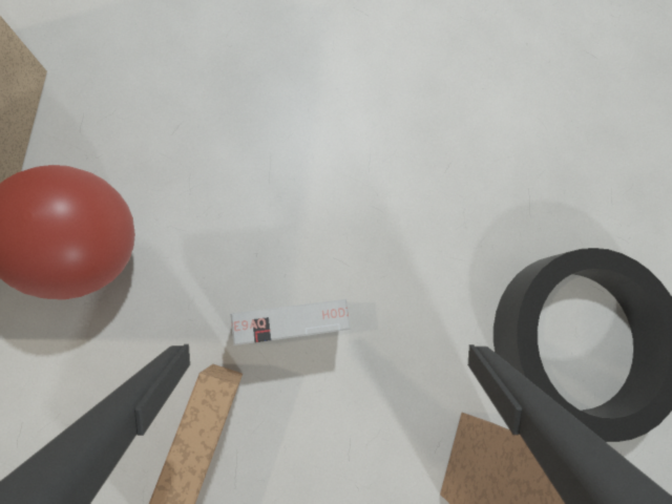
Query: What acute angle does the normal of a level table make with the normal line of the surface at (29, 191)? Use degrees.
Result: 22
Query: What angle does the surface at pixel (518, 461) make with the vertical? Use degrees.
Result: 0
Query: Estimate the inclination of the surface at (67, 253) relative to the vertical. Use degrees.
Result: 53
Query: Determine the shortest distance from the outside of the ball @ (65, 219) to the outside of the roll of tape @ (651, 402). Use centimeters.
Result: 19
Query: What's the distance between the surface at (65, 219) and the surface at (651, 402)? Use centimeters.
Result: 29
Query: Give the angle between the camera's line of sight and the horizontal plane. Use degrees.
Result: 77
